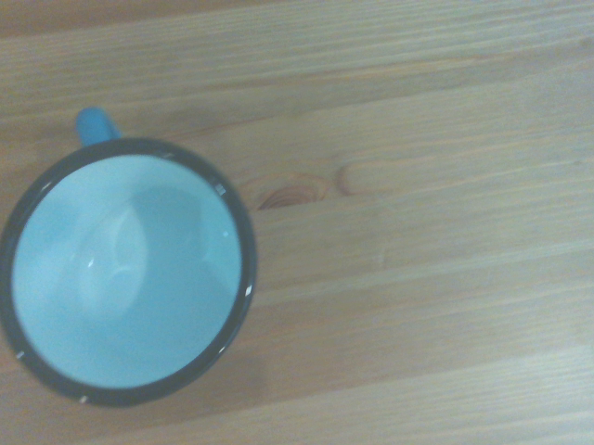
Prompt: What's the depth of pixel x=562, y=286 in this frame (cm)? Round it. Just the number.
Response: 29

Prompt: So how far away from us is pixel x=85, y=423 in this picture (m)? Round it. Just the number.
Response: 0.27

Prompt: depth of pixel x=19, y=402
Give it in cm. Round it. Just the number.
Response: 27

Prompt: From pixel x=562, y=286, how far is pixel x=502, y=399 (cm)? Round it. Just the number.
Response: 7

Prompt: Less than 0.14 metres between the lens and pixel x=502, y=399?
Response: no

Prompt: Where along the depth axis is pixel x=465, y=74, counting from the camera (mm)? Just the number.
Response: 300

